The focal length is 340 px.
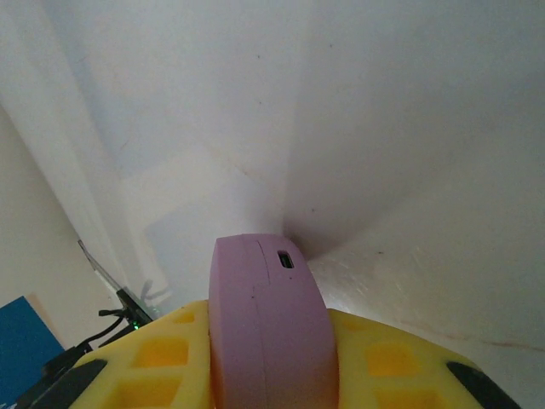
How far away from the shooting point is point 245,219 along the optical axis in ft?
0.40

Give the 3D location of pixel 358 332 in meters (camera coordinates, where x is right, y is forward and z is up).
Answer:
(0.020, 0.074, -0.029)

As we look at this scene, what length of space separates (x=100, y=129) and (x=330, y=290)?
17.1cm

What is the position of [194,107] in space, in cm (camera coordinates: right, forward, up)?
(-2.5, 11.1, 3.2)

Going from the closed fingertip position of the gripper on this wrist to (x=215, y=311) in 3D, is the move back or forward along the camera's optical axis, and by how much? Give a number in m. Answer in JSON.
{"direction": "back", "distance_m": 0.021}

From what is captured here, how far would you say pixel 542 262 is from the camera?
0.06m

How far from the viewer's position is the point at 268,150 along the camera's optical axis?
0.09 meters

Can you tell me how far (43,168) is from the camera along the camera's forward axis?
529 millimetres

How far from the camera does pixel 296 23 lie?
0.07m

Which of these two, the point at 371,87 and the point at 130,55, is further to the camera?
the point at 130,55

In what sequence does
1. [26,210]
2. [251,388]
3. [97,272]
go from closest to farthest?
[251,388], [26,210], [97,272]

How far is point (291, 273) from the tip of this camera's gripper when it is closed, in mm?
23

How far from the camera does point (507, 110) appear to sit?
0.05m

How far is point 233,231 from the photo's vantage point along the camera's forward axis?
0.13 metres

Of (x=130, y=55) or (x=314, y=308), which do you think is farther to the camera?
(x=130, y=55)

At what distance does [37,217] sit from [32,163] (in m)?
0.10

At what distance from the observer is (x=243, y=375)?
6.1 cm

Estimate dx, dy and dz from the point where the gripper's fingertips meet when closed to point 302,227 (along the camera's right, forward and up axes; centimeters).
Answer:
(0.8, 0.5, 2.7)

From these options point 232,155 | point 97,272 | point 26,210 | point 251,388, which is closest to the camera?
point 251,388

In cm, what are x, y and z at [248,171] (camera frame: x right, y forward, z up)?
(-0.7, 10.6, 1.0)

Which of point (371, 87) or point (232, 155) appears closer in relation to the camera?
point (371, 87)

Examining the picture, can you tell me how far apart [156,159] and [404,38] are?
129mm

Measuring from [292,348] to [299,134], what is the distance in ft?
0.16

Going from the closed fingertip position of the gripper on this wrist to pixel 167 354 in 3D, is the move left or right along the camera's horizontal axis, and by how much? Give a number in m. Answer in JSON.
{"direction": "left", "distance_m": 0.023}

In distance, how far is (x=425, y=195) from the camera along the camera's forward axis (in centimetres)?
6.5

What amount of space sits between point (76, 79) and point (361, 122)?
18.6 cm

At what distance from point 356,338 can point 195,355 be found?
0.111 feet
